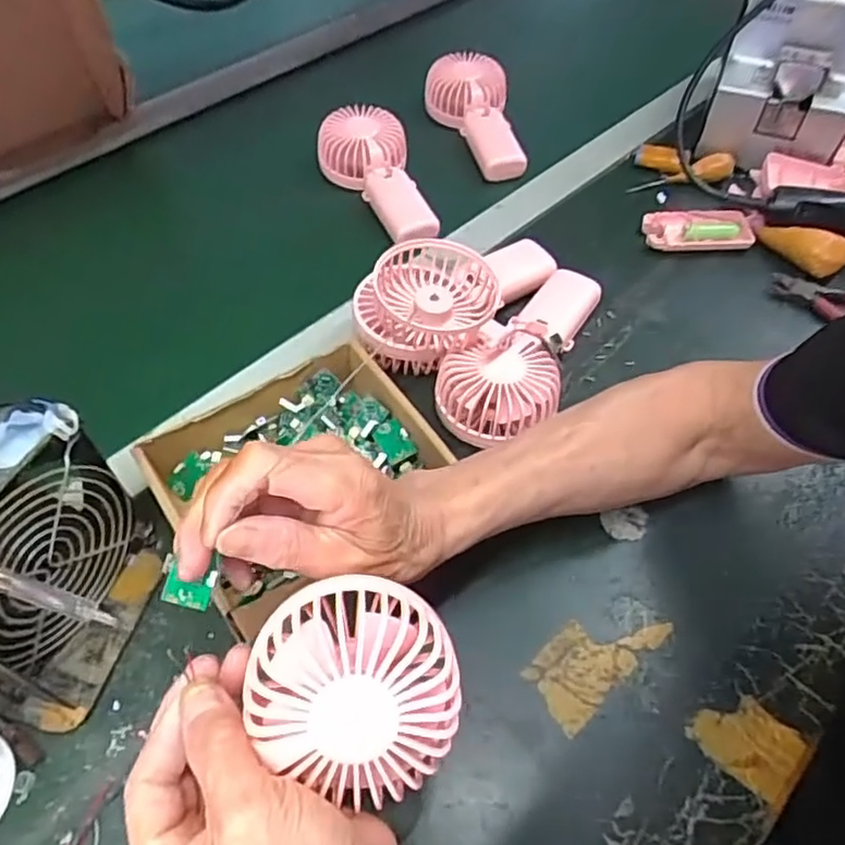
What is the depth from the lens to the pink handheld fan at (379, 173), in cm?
66.1
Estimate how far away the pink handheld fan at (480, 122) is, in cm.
71.9
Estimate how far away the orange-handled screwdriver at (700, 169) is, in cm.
67.1
